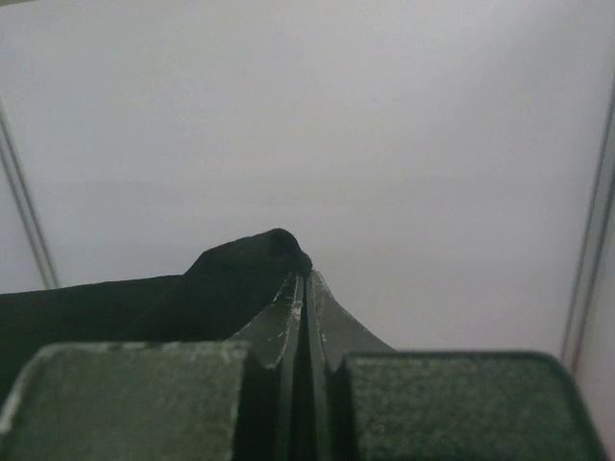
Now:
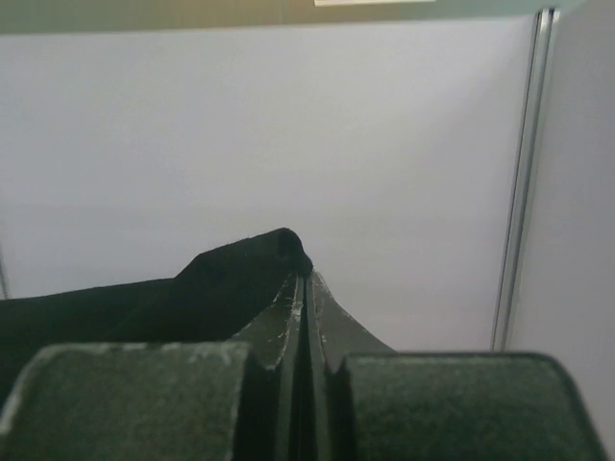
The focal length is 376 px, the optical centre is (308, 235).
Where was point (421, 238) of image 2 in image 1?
[479, 204]
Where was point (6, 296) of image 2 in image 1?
[54, 272]
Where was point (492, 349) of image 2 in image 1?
[567, 333]
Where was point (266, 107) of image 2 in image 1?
[290, 56]
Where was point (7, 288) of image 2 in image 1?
[53, 264]
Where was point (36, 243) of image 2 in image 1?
[73, 220]
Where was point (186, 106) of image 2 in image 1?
[202, 63]
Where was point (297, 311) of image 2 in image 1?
on the gripper
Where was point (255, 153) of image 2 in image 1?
[280, 112]
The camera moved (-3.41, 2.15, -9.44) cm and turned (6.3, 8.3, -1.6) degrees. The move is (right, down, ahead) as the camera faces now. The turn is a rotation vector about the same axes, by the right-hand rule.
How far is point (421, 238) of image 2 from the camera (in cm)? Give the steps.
In image 1: (479, 204)
Lens distortion: small
With the camera's turn undone = (479, 204) rotated by (-6.3, -8.3, 1.6) degrees = (417, 250)
Parallax in y = 250 - 238 = 12 px
Pixels from centre = 250 - 235 = 15 px
Depth = (focal length * move down - pixels from centre * move ahead) / parallax = (376 * 2.15 - 15 * (-9.44)) / 12 = (808.4 - (-141.6)) / 12 = 950 / 12 = 79.2 cm
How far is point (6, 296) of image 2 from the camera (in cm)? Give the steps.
In image 1: (54, 272)
Lens distortion: small
With the camera's turn undone = (54, 272) rotated by (-6.3, -8.3, 1.6) degrees = (-42, 313)
Parallax in x = -42 - 6 = -48 px
Pixels from centre = -42 - 308 = -350 px
Depth = (focal length * move right - pixels from centre * move ahead) / parallax = (376 * (-3.41) - (-350) * (-9.44)) / (-48) = (-1282.16 - 3304) / (-48) = -4586.16 / (-48) = 95.5 cm
